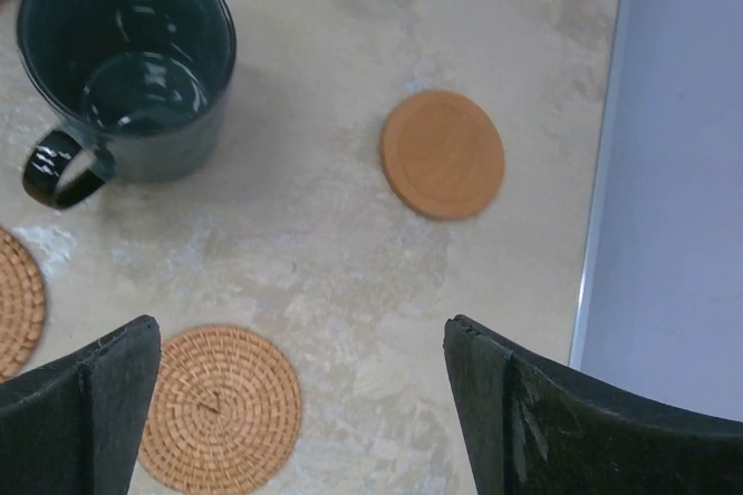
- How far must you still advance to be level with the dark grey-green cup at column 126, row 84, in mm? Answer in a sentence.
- The approach depth from the fingertips to the dark grey-green cup at column 126, row 84 is about 181 mm.
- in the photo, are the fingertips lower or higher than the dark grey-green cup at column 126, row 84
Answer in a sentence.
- In the photo, the fingertips appear lower than the dark grey-green cup at column 126, row 84.
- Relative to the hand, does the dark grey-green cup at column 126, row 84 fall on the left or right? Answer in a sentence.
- Relative to my fingers, the dark grey-green cup at column 126, row 84 is on my left.
